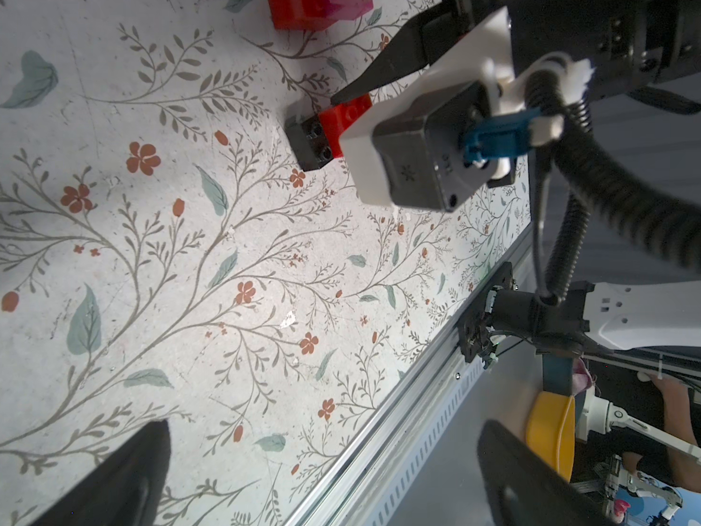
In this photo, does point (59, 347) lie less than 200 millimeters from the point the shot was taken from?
Yes.

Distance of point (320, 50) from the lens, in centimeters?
The depth is 24.2 centimeters.

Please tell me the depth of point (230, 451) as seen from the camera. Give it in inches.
Maybe 8.4 inches.

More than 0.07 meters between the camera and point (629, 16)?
Yes.

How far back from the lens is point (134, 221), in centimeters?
Estimated at 15.7 centimeters.

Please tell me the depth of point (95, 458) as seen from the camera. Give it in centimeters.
15.3 centimeters.

